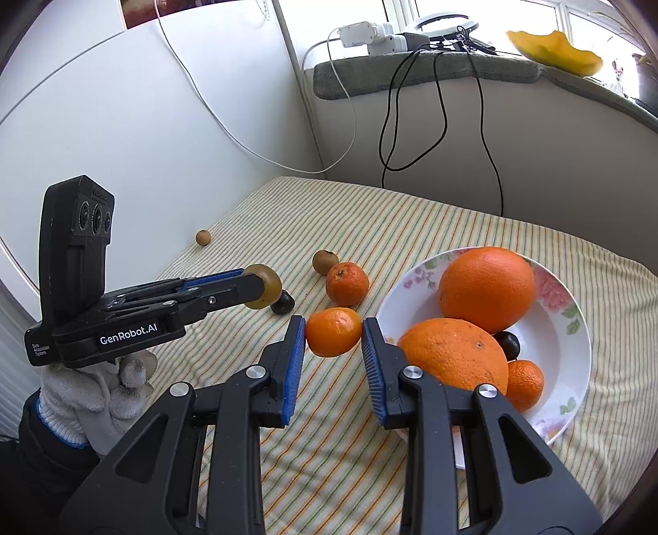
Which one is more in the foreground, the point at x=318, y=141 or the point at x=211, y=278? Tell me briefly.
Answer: Closer: the point at x=211, y=278
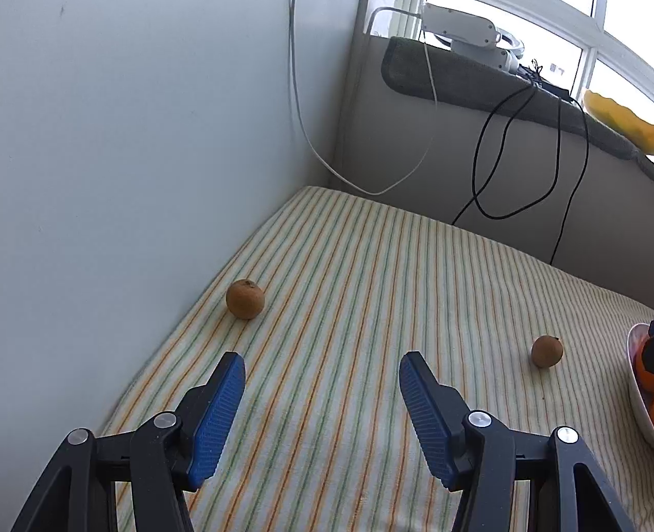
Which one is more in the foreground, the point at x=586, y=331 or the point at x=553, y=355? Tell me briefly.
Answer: Closer: the point at x=553, y=355
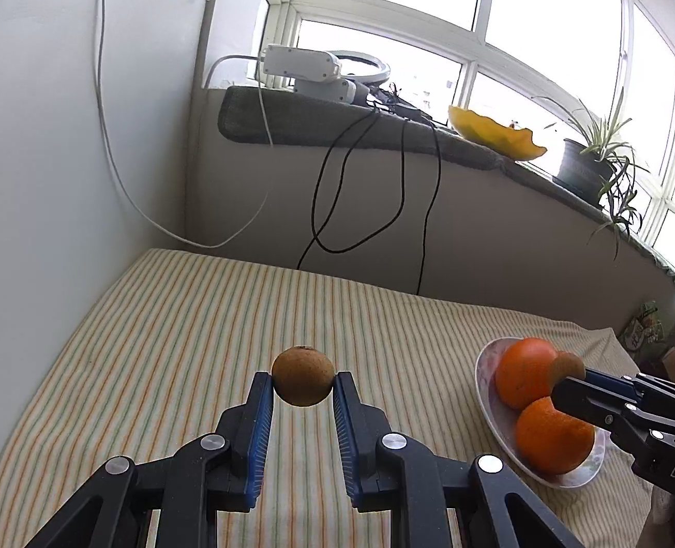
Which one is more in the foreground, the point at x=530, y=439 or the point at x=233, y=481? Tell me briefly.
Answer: Closer: the point at x=233, y=481
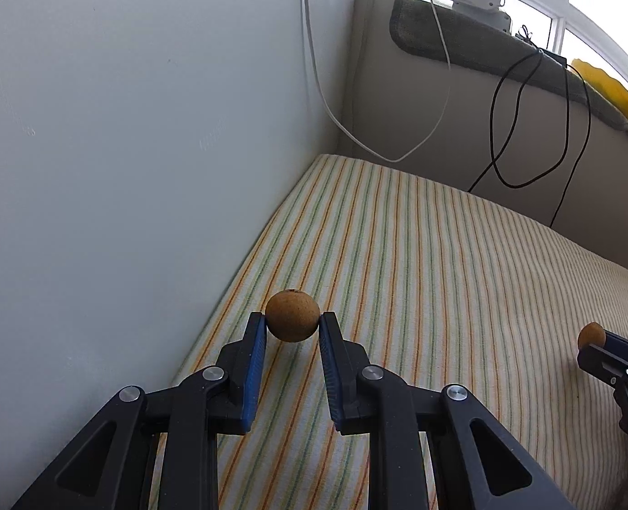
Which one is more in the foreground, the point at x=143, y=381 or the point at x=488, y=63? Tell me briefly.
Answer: Closer: the point at x=143, y=381
